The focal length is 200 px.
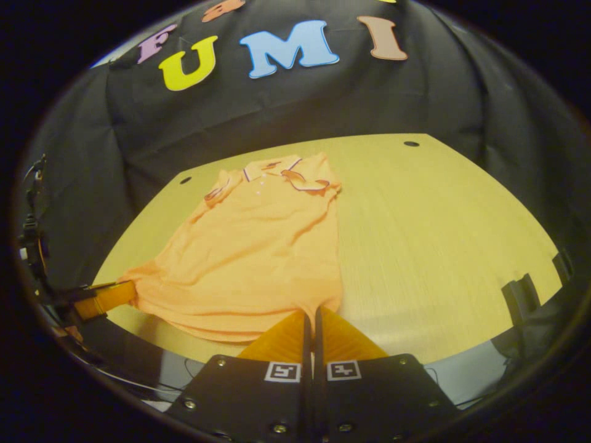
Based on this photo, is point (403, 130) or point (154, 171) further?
point (154, 171)

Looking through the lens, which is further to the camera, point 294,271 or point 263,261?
point 263,261

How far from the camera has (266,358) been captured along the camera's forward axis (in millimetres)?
75

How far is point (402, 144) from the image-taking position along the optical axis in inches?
20.76

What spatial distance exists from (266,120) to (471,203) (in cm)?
74.0

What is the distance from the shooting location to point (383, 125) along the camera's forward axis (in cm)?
61.9

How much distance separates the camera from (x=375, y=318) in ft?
0.59

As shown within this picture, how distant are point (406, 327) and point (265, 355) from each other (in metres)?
0.17

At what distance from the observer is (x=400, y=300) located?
18.8cm

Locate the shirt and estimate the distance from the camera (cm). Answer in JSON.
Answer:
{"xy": [252, 252], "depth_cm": 30.6}

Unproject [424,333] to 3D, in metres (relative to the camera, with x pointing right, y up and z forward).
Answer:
(0.138, -0.140, 0.145)

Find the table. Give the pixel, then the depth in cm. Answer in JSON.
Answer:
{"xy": [446, 234], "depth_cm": 23.8}

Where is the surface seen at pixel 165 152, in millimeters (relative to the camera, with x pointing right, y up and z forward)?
(-669, 398, 783)

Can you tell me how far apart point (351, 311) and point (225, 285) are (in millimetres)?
179

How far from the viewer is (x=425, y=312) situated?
6.46 inches

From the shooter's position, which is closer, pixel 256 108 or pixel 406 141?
pixel 406 141

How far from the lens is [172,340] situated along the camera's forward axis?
0.19 metres

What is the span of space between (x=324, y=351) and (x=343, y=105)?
78.7 cm

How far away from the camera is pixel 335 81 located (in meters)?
0.54
